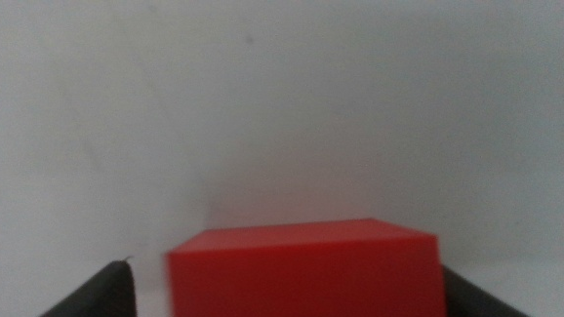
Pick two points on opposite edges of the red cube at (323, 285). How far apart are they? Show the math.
Actual size ≈ 5.7 cm
Edge pixels: (171, 285), (442, 285)
Size in the image = 442 − 171 = 271 px
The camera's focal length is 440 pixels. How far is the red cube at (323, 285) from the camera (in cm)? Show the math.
Distance = focal length × actual size / size in the image = 440 × 5.7 / 271 = 9.3 cm
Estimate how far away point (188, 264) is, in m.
0.091
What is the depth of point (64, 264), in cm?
13.5
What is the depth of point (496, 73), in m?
0.128
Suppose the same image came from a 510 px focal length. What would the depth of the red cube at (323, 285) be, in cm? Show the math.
Distance = focal length × actual size / size in the image = 510 × 5.7 / 271 = 10.7 cm
